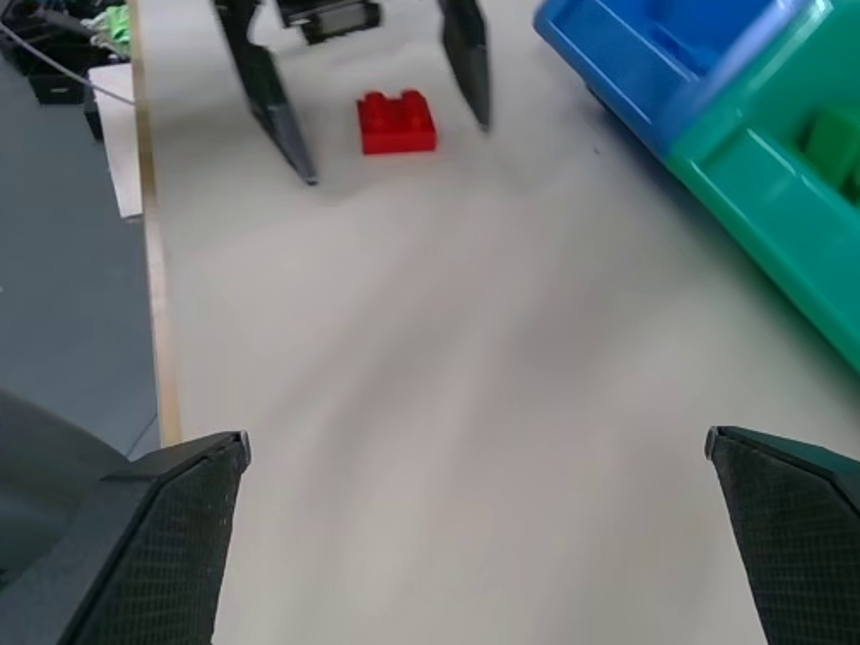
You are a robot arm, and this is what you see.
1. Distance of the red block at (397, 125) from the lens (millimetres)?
around 287 millimetres
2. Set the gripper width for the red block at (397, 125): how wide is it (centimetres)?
around 3.1 centimetres
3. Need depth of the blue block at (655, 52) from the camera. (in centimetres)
around 25.7 centimetres
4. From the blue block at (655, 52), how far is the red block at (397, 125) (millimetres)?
around 106 millimetres
